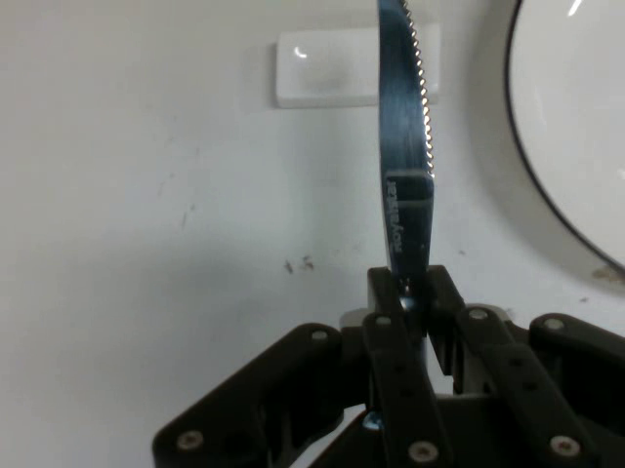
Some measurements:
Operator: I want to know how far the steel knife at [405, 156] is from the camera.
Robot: About 6.9 in
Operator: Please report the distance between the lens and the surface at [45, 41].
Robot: About 12.1 in
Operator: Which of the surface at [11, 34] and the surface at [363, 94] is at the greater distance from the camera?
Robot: The surface at [11, 34]
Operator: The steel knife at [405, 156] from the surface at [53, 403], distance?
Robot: About 9.1 in
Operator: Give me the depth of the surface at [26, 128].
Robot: About 12.1 in
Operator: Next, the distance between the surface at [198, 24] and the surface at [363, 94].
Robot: About 3.7 in
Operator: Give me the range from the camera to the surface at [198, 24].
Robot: About 11.5 in
